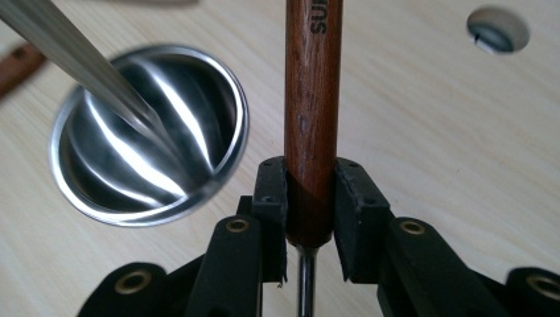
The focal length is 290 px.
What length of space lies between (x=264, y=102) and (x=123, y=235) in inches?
5.38

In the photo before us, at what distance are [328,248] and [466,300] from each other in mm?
145

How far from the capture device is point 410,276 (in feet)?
0.18

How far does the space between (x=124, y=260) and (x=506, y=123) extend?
0.28m

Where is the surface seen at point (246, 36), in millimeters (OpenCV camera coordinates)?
(-28, -102, 241)

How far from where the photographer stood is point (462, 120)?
0.692ft

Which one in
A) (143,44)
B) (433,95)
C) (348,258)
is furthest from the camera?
(143,44)

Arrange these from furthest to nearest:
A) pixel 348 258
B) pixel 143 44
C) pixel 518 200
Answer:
pixel 143 44, pixel 518 200, pixel 348 258

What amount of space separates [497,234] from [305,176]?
16.9 cm

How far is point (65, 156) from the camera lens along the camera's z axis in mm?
207

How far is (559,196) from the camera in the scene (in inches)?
7.45

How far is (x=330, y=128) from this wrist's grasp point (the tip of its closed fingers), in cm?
3.0

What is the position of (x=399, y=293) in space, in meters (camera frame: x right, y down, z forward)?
(0.027, 0.030, 0.064)

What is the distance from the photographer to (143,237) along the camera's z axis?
0.629 feet

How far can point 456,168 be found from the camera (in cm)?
20.1

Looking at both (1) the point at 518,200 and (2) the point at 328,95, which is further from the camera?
(1) the point at 518,200

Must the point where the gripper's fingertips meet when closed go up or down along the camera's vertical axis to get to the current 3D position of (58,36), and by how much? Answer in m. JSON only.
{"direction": "up", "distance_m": 0.060}

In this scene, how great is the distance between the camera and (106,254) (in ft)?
0.62

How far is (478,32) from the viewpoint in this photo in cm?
23.3

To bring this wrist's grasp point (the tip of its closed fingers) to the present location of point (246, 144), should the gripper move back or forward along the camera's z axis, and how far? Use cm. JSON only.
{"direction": "forward", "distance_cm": 9.7}

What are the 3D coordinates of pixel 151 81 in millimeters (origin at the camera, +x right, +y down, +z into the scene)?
(-100, -60, 223)

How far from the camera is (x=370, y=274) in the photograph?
0.07 m

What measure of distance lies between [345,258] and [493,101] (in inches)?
8.20

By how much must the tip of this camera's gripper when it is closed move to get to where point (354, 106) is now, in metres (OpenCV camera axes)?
(0.048, -0.046, 0.106)

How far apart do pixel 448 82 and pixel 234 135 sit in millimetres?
169

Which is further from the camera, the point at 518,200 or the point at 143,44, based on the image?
the point at 143,44

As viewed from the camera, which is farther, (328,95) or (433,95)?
(433,95)
